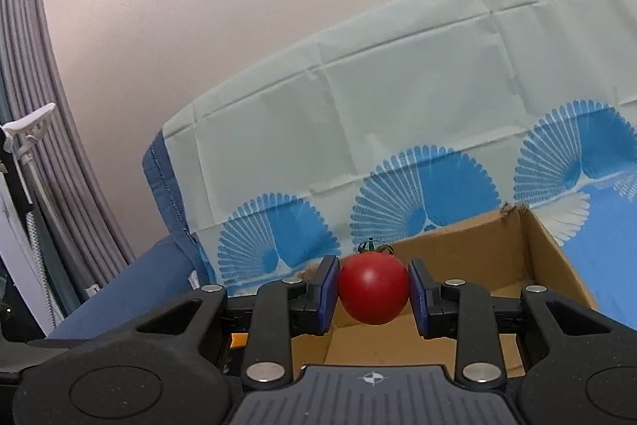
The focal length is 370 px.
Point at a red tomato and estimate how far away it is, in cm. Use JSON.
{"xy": [373, 288], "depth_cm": 12.8}
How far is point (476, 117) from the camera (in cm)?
61.0
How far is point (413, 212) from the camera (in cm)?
64.3
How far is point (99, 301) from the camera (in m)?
0.50
